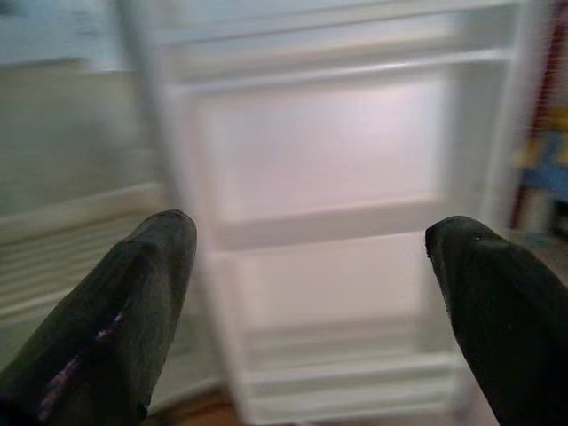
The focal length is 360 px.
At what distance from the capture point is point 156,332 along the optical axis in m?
0.07

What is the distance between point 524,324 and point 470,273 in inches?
0.61

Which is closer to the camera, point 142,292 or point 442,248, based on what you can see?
point 142,292

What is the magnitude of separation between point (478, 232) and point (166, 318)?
7.4 centimetres

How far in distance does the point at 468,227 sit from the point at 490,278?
1.9 centimetres

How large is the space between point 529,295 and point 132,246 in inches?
2.98

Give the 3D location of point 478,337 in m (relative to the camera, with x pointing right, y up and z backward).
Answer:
(0.042, -0.028, -0.078)

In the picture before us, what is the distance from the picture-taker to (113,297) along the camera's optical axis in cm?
6.2

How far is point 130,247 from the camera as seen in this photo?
0.07 m

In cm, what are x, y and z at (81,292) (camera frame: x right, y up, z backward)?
(-3.6, -1.4, -6.3)

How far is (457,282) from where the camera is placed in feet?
0.28

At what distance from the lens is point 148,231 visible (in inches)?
3.25

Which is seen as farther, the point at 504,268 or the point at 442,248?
the point at 442,248

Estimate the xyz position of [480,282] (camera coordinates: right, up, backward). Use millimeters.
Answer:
(41, -15, -75)

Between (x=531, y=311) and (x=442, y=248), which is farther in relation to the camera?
(x=442, y=248)

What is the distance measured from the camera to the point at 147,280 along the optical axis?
0.07 m

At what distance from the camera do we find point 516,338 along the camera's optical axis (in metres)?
0.07

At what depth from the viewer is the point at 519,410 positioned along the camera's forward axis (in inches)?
2.66

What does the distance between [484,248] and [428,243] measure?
28 millimetres

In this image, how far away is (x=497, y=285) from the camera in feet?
0.23

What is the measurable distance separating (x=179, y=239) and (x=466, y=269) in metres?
0.07
